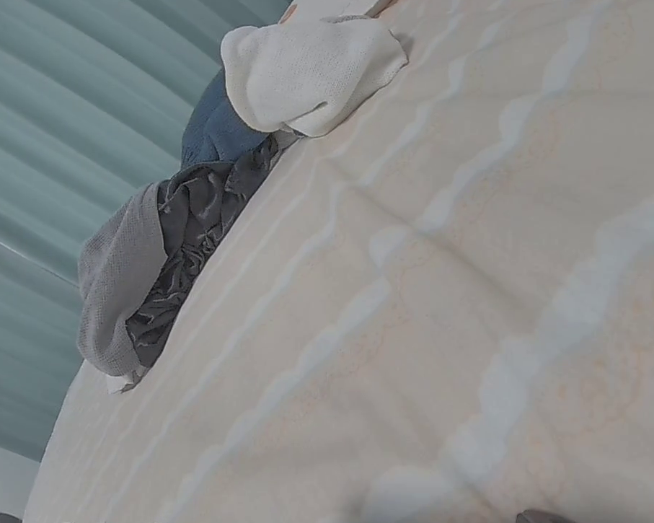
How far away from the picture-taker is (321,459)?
0.120m

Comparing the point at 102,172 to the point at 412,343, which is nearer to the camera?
the point at 412,343

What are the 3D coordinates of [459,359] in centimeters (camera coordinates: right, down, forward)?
(3.9, 2.8, 10.4)

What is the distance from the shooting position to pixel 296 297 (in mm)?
203

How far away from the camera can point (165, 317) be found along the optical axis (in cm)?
39.1

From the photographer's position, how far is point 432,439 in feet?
0.312

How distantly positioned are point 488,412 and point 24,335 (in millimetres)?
2322

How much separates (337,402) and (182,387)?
0.604 ft

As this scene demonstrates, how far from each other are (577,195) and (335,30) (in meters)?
0.282

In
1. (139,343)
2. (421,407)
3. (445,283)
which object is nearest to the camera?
(421,407)

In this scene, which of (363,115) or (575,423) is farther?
(363,115)

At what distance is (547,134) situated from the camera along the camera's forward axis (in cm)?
12.6

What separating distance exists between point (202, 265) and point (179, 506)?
0.964ft

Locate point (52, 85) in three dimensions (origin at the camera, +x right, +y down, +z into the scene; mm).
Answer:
(-1066, -744, 1259)

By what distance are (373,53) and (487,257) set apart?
0.249 meters

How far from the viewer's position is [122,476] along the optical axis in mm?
276

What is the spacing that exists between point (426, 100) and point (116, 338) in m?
0.361

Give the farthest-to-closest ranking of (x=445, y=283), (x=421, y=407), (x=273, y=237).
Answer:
(x=273, y=237), (x=445, y=283), (x=421, y=407)

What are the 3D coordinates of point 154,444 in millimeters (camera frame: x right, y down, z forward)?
(-136, 136, 250)

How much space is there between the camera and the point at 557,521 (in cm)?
6.1

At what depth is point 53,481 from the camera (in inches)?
25.26

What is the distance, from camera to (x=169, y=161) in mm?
1520

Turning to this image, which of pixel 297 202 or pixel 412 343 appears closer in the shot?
pixel 412 343
